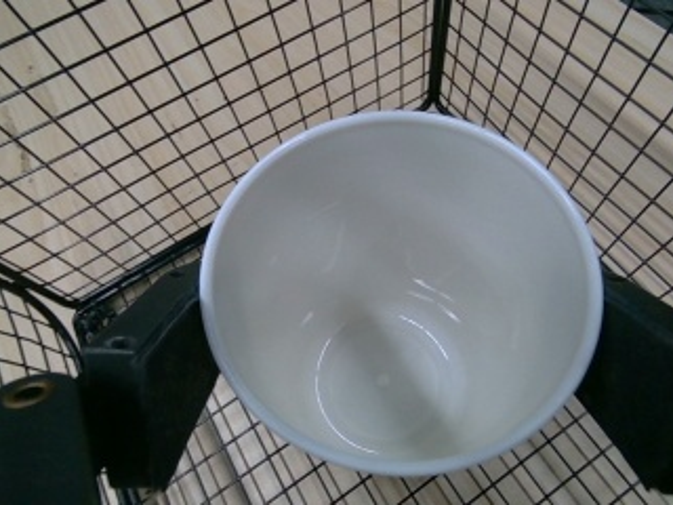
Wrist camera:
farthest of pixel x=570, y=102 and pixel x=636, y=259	Pixel x=570, y=102
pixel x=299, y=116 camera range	25.2 cm
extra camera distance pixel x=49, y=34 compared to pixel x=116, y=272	8.7 cm
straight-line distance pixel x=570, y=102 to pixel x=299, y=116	14.3 cm
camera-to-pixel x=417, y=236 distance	10.9 cm
